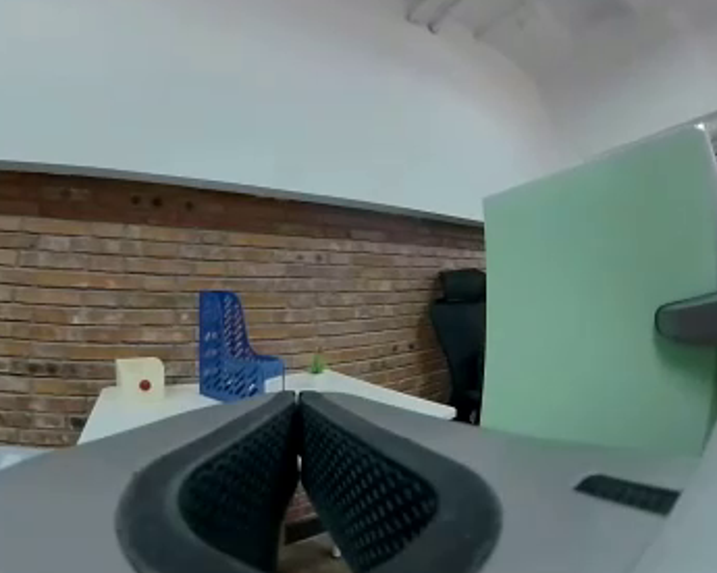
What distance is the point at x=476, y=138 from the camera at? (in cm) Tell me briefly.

Roughly 187 cm from the viewpoint.

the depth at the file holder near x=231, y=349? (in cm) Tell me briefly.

Depth: 84 cm.

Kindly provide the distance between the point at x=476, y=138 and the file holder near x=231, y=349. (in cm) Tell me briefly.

Somewhere around 190 cm.

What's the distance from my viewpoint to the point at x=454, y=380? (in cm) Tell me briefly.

It's roughly 149 cm from the lens.

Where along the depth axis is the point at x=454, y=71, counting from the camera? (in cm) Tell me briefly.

The camera is 184 cm from the point at x=454, y=71.

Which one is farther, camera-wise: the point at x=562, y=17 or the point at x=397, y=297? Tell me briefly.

The point at x=562, y=17.

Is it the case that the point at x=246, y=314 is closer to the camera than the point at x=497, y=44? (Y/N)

Y

